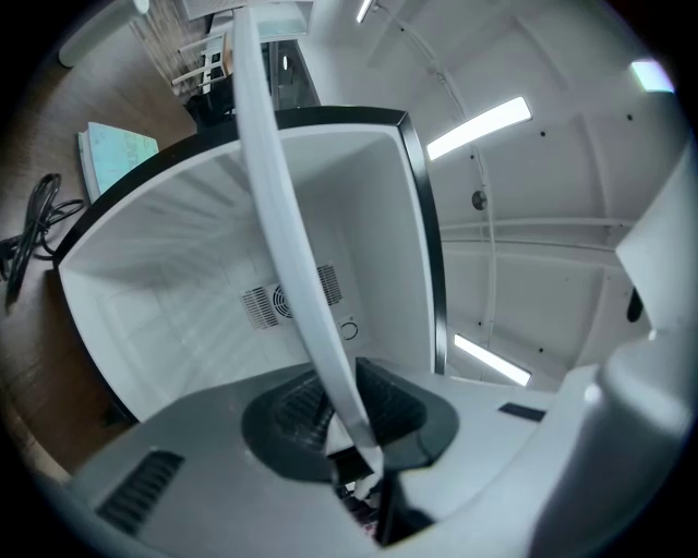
From where this photo was taken, how far away is point (454, 318)? Round it.

9 feet

what is distance of point (431, 147) to the camera
Round it.

5 feet

Point (369, 254) nearer to the lens than point (313, 156)? Reply YES or NO.

NO

camera to point (494, 300) distance pls
Round it.

6 feet

Relative to the camera, is point (479, 267) nearer than point (213, 340)? Reply YES or NO.

NO

Can you estimate how far point (313, 156) is from point (454, 318)? Round it.

12 feet

How far apart, point to point, are point (213, 340) and point (431, 147)? Round it.

8 feet

What's the spatial distance between point (369, 254) and point (494, 300)? Round it.

9 feet

